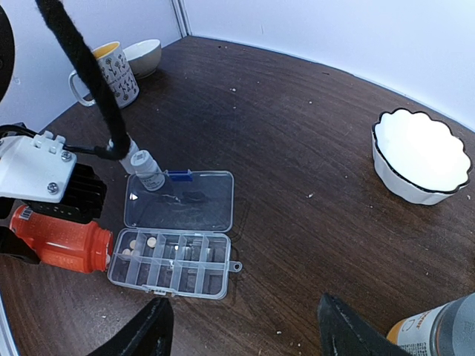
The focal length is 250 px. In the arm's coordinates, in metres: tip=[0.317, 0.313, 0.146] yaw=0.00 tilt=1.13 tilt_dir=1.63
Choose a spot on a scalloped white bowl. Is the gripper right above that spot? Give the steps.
Scalloped white bowl: pixel (421, 156)
Going straight down, the gripper lands at: (263, 335)
Gap right in the image ≈ 0.227 m
Gap up in the image ≈ 0.182 m
Image right, in the arm's axes = (cos(yaw), sin(yaw)) = (cos(0.00), sin(0.00)) = (1.000, 0.000)
Image up, in the arm's axes = (-sin(yaw), cos(yaw)) = (0.000, 1.000)
Move = gap right * image right + gap up * image up = 0.227 * (1.000, 0.000) + 0.182 * (0.000, 1.000) = (0.227, 0.182) m
Goal = tip + move = (0.317, 0.313) + (0.227, 0.182) = (0.544, 0.495) m
Distance to move = sqrt(0.227^2 + 0.182^2) = 0.291 m
Lined up (within 0.02 m)? 0.291 >= 0.02, so no
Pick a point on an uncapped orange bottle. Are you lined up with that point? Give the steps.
Uncapped orange bottle: pixel (63, 236)
Going straight down, the gripper lands at: (263, 335)
Gap right in the image ≈ -0.168 m
Gap up in the image ≈ 0.060 m
Image right, in the arm's axes = (cos(yaw), sin(yaw)) = (cos(0.00), sin(0.00)) = (1.000, 0.000)
Image up, in the arm's axes = (-sin(yaw), cos(yaw)) = (0.000, 1.000)
Move = gap right * image right + gap up * image up = -0.168 * (1.000, 0.000) + 0.060 * (0.000, 1.000) = (-0.168, 0.060) m
Goal = tip + move = (0.317, 0.313) + (-0.168, 0.060) = (0.149, 0.373) m
Distance to move = sqrt((-0.168)^2 + 0.060^2) = 0.178 m
Lined up (within 0.02 m)? 0.178 >= 0.02, so no
